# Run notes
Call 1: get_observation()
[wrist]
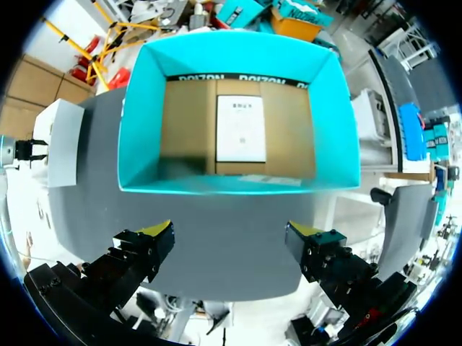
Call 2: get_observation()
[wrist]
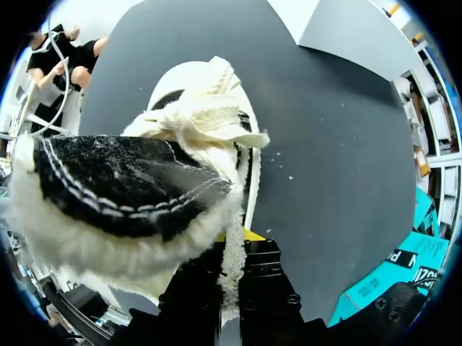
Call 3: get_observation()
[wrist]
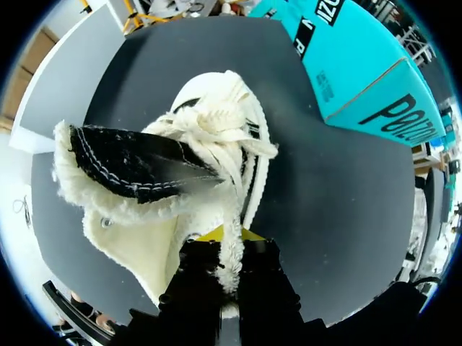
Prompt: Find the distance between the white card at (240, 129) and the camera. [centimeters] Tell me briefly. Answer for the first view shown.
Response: 34.5 cm from the camera.

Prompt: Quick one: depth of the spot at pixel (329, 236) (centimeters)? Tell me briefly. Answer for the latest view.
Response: Around 15.8 cm.

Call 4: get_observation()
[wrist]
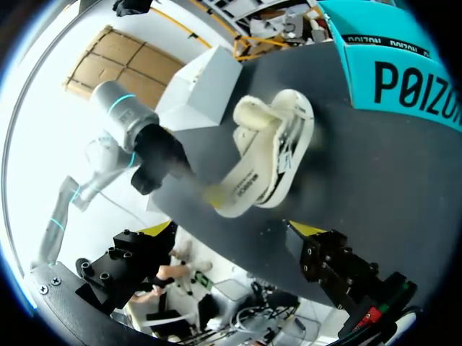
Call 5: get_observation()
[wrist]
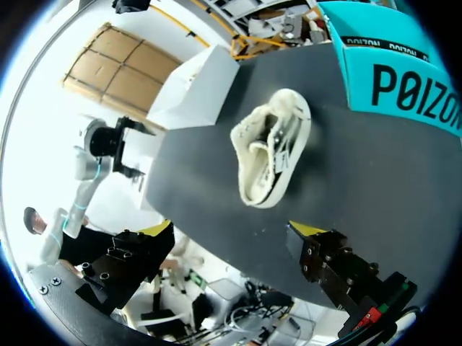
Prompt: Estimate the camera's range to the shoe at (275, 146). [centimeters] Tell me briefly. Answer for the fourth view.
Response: It's roughly 21.2 cm from the lens.

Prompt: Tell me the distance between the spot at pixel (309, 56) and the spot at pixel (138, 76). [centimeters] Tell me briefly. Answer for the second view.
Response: The distance is about 24.3 cm.

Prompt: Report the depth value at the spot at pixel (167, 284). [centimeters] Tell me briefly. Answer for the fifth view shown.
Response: About 152.0 cm from the camera.

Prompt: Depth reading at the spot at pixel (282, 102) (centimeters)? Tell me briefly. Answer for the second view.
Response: Around 14.9 cm.

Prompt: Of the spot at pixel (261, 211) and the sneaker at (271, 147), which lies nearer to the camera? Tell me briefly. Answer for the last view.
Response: That would be the sneaker at (271, 147).

